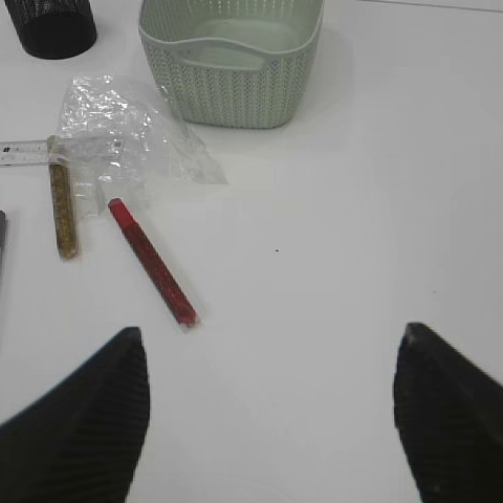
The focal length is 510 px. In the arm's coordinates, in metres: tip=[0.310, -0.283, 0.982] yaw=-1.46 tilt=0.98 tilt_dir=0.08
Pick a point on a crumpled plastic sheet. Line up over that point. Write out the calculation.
Crumpled plastic sheet: at (126, 126)
Spot straight below the gripper: (246, 468)
Error right in the image ≈ -0.115 m
Error up in the image ≈ 0.297 m
Image right, in the arm's axes = (cos(yaw), sin(yaw)) = (cos(-1.46), sin(-1.46)) = (0.111, -0.994)
Image up, in the arm's axes = (-sin(yaw), cos(yaw)) = (0.994, 0.111)
Move = error right * image right + error up * image up = -0.115 * (0.111, -0.994) + 0.297 * (0.994, 0.111) = (0.282, 0.147) m
New position = tip + move = (0.310, -0.283) + (0.282, 0.147) = (0.592, -0.136) m
Distance to move = sqrt(0.282^2 + 0.147^2) = 0.318 m
Lined up before the move (within 0.02 m)? 0.318 >= 0.02, so no
